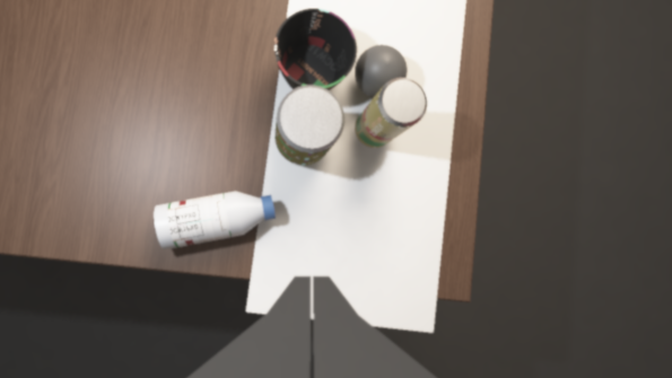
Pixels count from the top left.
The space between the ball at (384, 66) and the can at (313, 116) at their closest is 55 mm.
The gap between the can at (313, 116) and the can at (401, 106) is 32 mm.
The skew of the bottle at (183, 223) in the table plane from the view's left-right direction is 11 degrees.
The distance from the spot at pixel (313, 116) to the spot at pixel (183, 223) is 191 mm.
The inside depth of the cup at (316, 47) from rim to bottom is 72 mm.
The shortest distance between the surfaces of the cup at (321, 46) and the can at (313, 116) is 6 mm.
